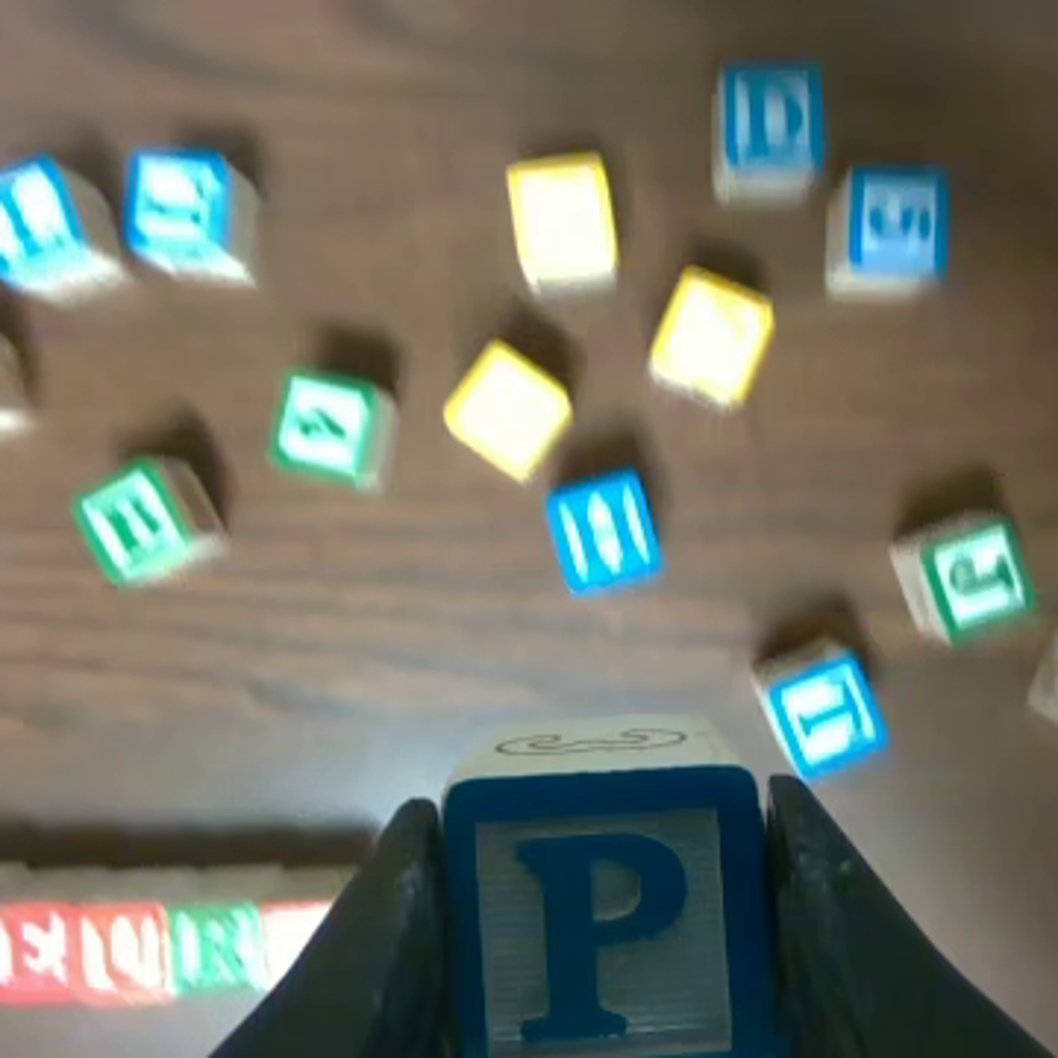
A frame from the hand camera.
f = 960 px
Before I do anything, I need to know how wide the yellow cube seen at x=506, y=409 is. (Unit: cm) roughly 3.4 cm
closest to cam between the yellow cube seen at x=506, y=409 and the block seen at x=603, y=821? The block is in front.
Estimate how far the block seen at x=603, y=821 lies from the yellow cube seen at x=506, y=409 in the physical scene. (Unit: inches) approx 8.8 in
